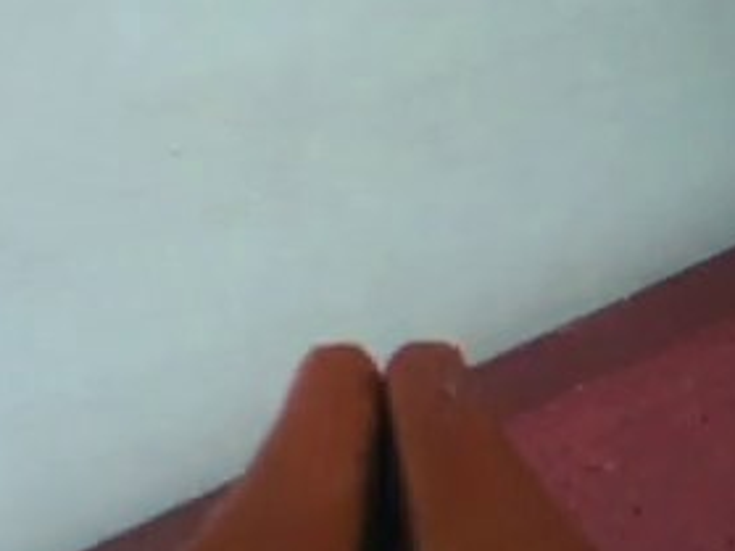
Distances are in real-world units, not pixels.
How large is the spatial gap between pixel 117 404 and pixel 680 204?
0.129 metres

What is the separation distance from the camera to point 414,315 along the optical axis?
283 millimetres

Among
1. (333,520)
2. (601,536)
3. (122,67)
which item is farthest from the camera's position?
(122,67)

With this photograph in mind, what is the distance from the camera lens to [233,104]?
276 millimetres

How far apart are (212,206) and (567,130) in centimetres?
7.9

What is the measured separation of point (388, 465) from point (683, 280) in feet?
0.633

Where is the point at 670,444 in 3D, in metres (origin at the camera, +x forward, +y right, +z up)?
(0.239, 0.054, -0.030)

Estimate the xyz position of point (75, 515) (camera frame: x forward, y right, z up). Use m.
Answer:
(0.280, -0.061, -0.049)

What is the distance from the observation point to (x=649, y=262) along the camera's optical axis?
28.8 centimetres

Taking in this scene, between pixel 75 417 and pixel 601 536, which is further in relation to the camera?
pixel 75 417

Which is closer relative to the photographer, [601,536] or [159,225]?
[601,536]

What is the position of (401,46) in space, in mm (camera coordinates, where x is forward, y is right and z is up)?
(278, 7, 50)

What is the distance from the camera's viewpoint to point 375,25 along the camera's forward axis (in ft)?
0.910

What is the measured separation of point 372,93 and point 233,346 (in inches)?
2.43

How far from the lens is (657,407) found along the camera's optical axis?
0.780 feet

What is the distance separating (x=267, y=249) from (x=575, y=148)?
7.1 centimetres

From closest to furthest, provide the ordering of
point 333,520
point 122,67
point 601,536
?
point 333,520 < point 601,536 < point 122,67

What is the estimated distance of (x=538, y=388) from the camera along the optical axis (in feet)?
0.808

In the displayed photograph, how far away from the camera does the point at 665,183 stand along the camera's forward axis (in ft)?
0.941

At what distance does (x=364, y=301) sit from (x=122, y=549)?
2.73 inches

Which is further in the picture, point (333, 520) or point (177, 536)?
point (177, 536)

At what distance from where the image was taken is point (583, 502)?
239 millimetres

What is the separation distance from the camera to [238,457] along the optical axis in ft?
0.926
